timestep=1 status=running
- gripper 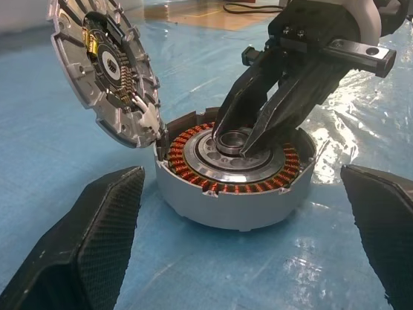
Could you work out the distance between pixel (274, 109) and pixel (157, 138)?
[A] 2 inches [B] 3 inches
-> B
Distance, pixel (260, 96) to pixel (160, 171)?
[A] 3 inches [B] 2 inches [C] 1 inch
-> A
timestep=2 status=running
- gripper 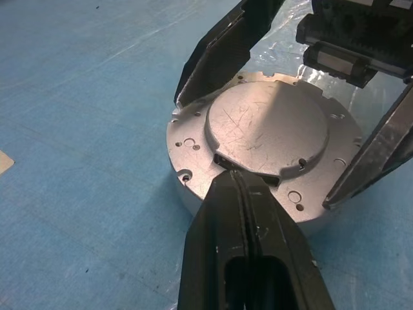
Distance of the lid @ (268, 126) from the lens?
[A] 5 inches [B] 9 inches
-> A
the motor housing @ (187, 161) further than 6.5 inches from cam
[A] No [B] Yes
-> A
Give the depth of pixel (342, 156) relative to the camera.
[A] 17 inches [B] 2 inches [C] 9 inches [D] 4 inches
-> D
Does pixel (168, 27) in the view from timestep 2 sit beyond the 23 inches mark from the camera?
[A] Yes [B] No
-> B
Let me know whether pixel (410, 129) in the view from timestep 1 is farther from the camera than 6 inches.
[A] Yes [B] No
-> A
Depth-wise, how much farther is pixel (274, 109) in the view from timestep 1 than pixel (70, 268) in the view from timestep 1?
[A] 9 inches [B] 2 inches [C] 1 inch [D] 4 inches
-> D
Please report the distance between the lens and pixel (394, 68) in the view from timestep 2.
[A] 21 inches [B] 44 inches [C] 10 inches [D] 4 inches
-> D
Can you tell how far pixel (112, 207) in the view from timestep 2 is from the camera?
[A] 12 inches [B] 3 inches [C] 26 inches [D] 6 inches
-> D
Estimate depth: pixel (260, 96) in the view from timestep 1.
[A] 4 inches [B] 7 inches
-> B
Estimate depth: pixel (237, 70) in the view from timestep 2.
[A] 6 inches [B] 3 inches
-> A
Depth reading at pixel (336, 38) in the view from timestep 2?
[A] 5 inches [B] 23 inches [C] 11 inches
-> A
